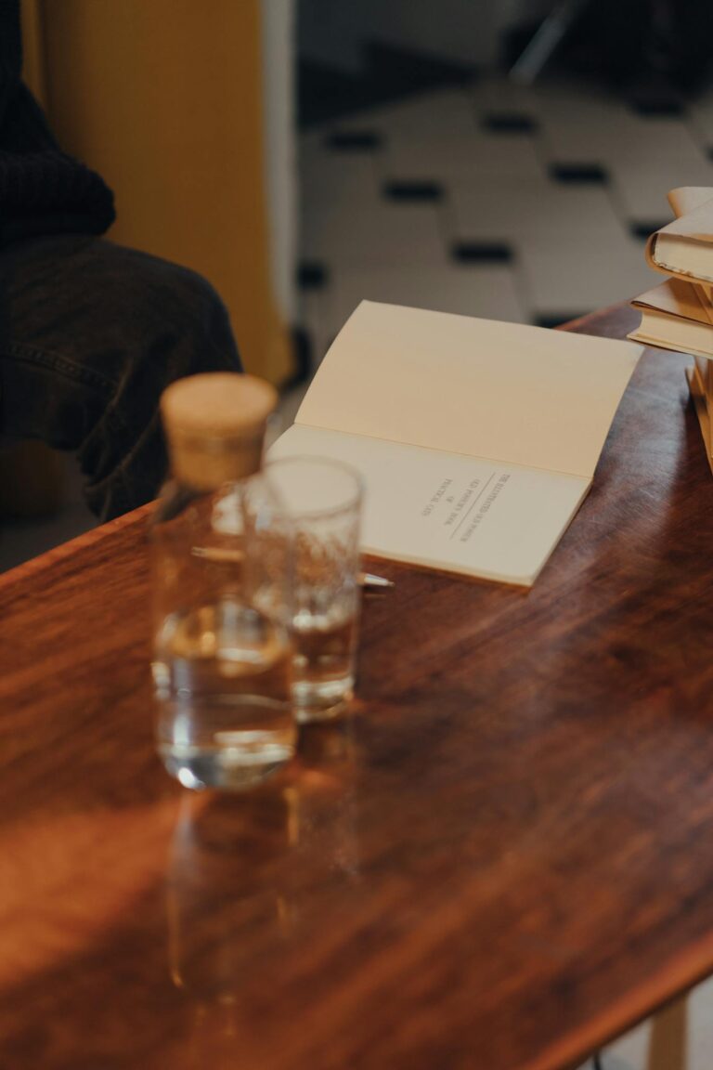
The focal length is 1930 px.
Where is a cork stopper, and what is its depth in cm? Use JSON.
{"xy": [216, 426], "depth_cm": 99.2}
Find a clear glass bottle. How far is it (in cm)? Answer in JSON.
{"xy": [220, 591], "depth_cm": 111.9}
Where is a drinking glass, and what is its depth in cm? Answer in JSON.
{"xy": [322, 579], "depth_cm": 116.9}
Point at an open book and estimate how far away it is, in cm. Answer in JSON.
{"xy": [461, 434], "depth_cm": 147.8}
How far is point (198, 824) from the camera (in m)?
1.112
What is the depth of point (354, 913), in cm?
105.7
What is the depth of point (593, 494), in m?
1.446
